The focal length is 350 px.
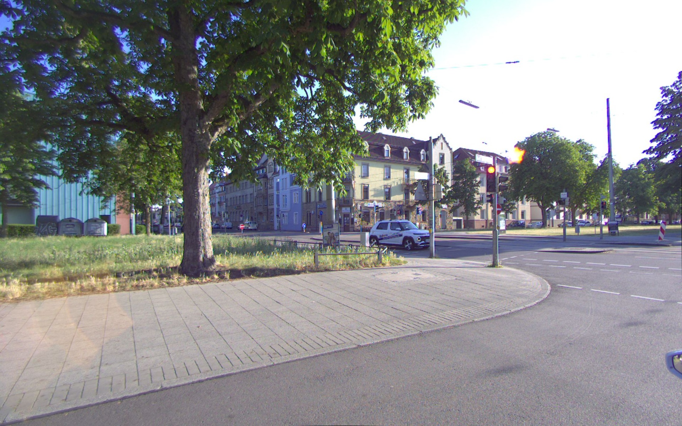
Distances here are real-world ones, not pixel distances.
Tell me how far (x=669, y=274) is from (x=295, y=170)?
11.0m

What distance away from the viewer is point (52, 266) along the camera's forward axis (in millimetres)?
8422

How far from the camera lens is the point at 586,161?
62.5 meters

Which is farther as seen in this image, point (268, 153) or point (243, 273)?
point (268, 153)

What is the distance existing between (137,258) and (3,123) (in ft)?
14.4

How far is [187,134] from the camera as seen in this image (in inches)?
303

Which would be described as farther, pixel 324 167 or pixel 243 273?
pixel 324 167

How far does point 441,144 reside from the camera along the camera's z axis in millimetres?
66597

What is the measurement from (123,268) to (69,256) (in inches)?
153

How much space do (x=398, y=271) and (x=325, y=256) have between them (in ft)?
7.28

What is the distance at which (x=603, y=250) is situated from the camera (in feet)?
47.8

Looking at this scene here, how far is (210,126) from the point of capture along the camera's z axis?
26.5ft

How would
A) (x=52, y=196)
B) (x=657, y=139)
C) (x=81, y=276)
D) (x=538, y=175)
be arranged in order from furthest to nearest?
(x=538, y=175) → (x=52, y=196) → (x=657, y=139) → (x=81, y=276)

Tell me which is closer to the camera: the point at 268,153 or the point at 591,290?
the point at 591,290

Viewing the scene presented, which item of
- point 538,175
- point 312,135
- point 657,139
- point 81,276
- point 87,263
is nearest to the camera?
point 81,276

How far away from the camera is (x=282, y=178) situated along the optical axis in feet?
236

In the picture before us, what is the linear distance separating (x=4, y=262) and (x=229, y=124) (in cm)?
678

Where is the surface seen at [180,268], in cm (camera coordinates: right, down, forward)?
(-358, 112, 767)

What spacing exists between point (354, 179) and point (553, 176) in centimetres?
3204

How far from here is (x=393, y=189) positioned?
60.3 metres

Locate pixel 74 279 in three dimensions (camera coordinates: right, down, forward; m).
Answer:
(-5.11, 1.16, 6.65)

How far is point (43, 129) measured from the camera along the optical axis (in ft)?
34.7

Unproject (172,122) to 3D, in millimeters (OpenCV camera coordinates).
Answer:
(-4325, -2254, 8818)
